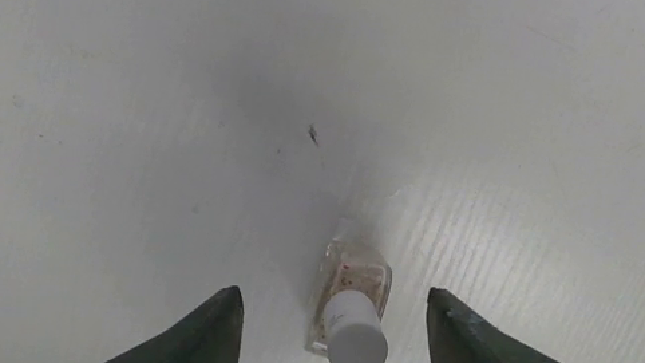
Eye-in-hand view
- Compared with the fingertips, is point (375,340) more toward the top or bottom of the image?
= bottom
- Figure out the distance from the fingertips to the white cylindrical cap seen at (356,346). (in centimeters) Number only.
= 1.7
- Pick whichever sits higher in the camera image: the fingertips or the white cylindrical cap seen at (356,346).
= the fingertips
